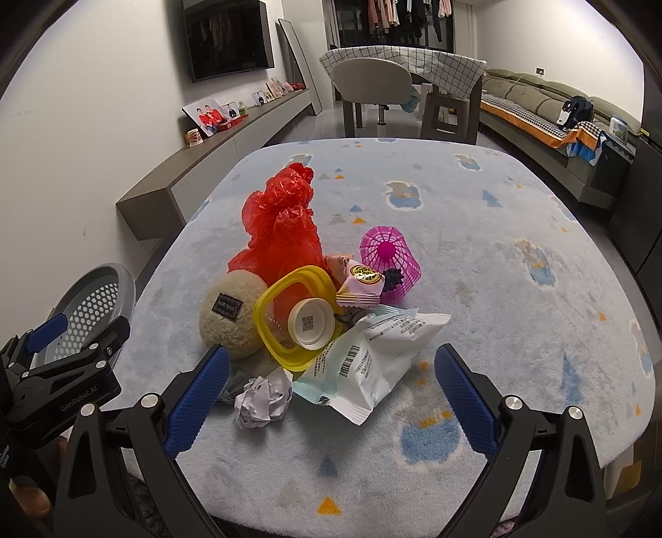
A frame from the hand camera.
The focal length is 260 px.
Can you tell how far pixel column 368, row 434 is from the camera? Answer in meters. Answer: 0.156 m
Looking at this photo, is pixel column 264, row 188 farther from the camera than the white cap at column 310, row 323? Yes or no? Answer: yes
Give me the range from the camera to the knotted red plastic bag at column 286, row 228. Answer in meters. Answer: 0.200 m
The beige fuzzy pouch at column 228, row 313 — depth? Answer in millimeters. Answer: 184 mm
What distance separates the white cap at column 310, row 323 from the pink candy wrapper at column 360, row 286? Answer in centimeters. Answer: 7.2 cm
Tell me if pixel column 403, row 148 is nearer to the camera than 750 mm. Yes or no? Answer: yes
